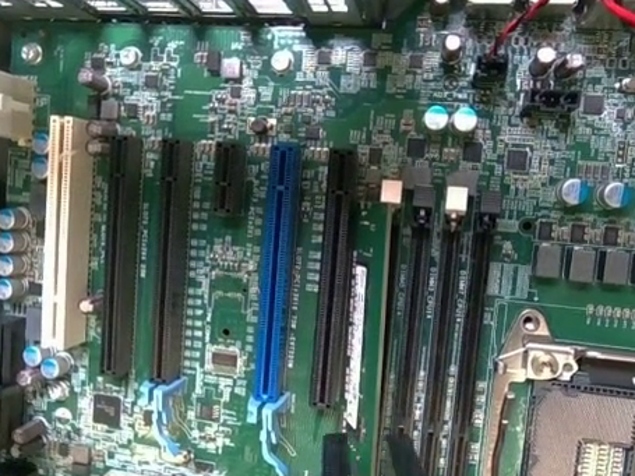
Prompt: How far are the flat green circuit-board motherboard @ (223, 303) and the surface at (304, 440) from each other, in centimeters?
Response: 5.9 cm.

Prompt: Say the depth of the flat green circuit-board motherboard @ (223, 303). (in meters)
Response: 0.207 m.

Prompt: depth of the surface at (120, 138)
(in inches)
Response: 7.9 in.

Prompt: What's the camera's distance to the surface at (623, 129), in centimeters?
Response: 17.7 cm.

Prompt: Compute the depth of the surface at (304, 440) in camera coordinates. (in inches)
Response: 8.0 in.

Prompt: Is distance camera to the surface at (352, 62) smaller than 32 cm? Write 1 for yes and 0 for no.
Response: 1

